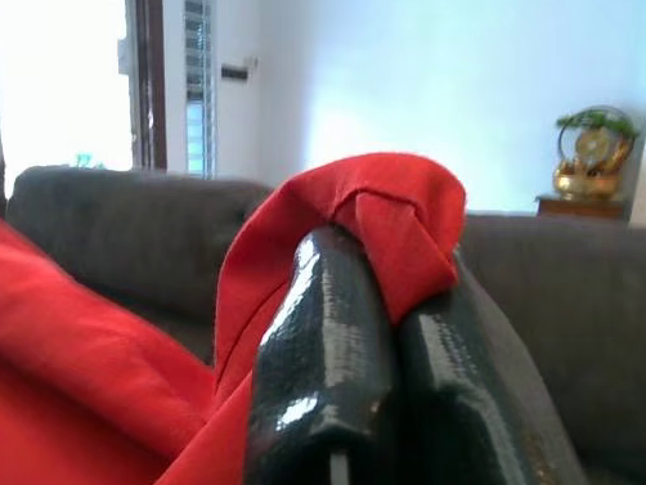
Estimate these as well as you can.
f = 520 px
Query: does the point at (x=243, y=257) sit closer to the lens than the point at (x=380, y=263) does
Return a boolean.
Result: False
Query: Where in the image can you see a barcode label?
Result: No barcode label visible
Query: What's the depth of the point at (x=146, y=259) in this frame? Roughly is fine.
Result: 0.83m
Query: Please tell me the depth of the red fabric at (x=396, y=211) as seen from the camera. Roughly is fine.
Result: 0.07m
